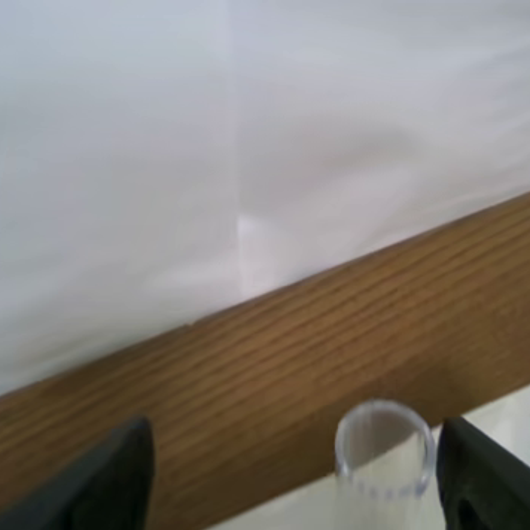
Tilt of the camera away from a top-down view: 47 degrees
